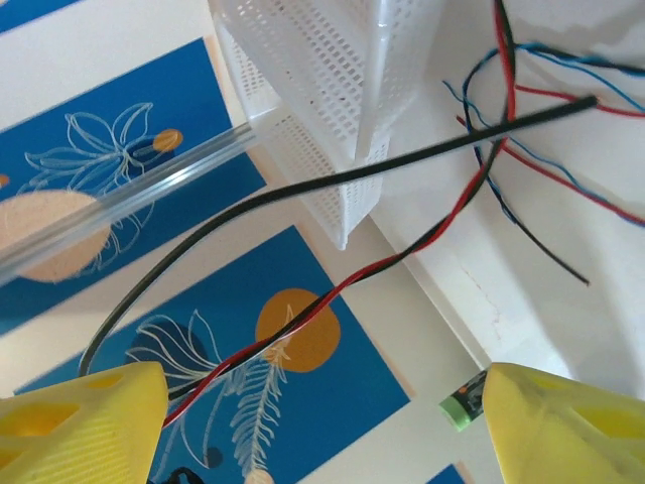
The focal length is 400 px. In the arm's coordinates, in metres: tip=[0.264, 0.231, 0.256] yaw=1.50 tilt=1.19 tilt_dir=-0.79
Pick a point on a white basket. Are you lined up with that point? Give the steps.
White basket: at (344, 61)
Spot straight below the gripper: right of the image
Gap right in the image ≈ -0.289 m
Gap up in the image ≈ -0.267 m
Image right, in the arm's axes = (cos(yaw), sin(yaw)) = (cos(1.50), sin(1.50)) = (0.071, 0.997)
Image up, in the arm's axes = (-sin(yaw), cos(yaw)) = (-0.997, 0.071)
Move = gap right × image right + gap up × image up = -0.289 × (0.071, 0.997) + (-0.267) × (-0.997, 0.071) = (0.246, -0.307) m
Target = tip + move = (0.264, 0.231) + (0.246, -0.307) = (0.510, -0.076) m
Distance to move = √(0.246² + (-0.307)²) = 0.393 m
Lined up (within 0.02 m)? 0.393 ≥ 0.02, so no
